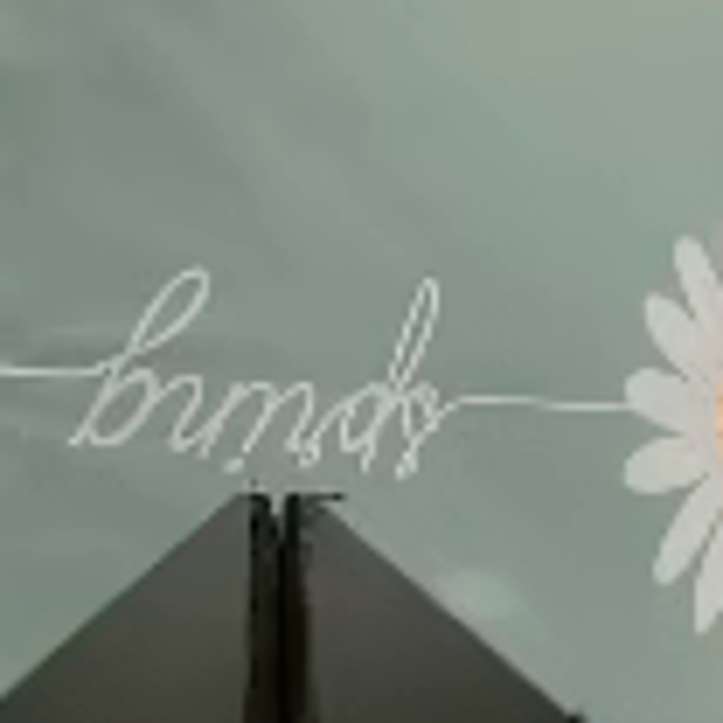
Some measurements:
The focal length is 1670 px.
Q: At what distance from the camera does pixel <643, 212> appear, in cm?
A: 43.0
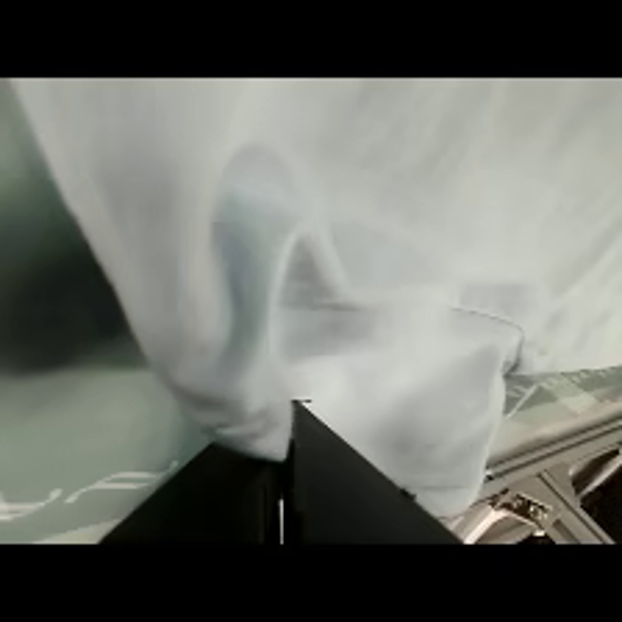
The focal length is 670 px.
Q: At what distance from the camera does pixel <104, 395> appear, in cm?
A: 15.5
